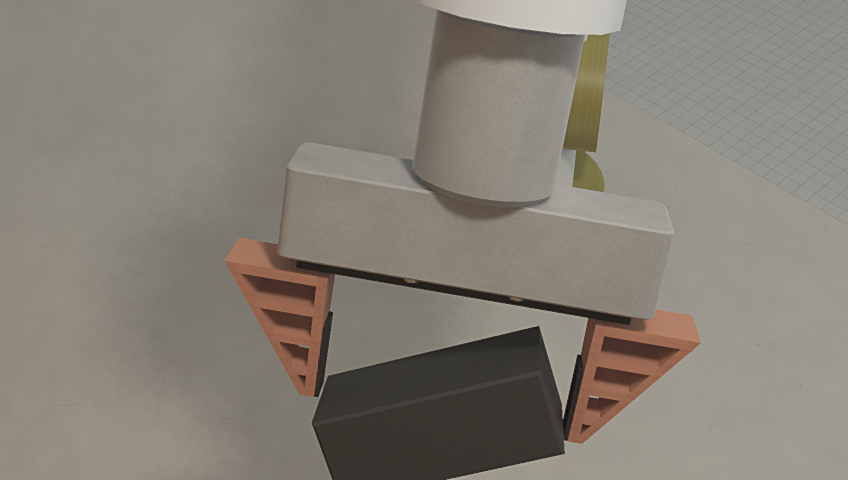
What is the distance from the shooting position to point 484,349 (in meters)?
0.41

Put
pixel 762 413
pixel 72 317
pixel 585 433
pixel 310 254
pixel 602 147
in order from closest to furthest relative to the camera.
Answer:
pixel 310 254 < pixel 585 433 < pixel 762 413 < pixel 72 317 < pixel 602 147

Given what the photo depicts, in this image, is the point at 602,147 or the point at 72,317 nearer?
the point at 72,317

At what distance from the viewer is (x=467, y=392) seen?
0.38 metres

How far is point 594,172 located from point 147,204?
34.5cm

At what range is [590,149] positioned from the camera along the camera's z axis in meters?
0.82

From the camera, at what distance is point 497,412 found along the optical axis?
0.38 metres

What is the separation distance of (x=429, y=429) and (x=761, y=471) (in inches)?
16.47

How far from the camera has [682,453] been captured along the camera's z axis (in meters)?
0.75

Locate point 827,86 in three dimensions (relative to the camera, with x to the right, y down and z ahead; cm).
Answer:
(83.6, -31.8, 245.6)

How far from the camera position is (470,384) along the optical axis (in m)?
0.38

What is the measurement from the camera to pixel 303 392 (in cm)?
40.0

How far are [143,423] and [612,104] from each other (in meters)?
0.48

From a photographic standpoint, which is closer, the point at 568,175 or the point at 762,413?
the point at 762,413

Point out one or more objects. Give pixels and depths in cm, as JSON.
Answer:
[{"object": "block", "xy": [443, 412], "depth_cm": 38.5}]

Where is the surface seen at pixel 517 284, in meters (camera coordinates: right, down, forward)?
(0.029, 0.014, 0.371)

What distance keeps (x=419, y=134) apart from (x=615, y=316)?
0.09 m

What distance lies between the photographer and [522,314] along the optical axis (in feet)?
2.74
